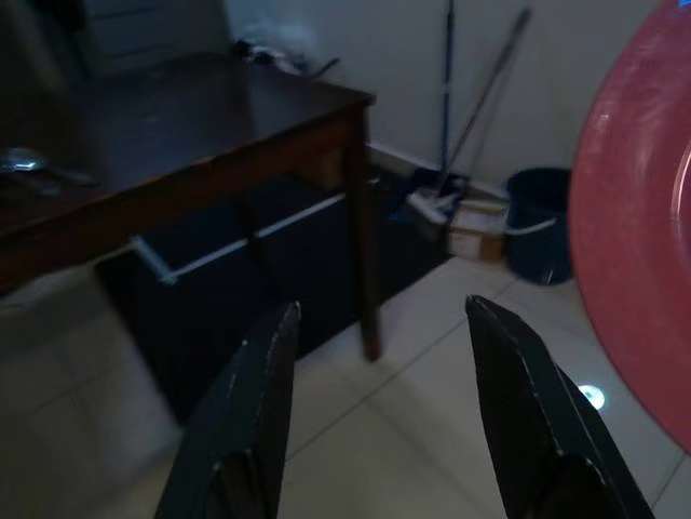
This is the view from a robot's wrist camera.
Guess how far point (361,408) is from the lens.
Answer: ~943 millimetres
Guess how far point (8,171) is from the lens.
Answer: ~564 millimetres
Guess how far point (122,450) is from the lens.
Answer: ~901 millimetres
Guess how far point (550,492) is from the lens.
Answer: ~69 millimetres
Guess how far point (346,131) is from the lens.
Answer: ~754 millimetres
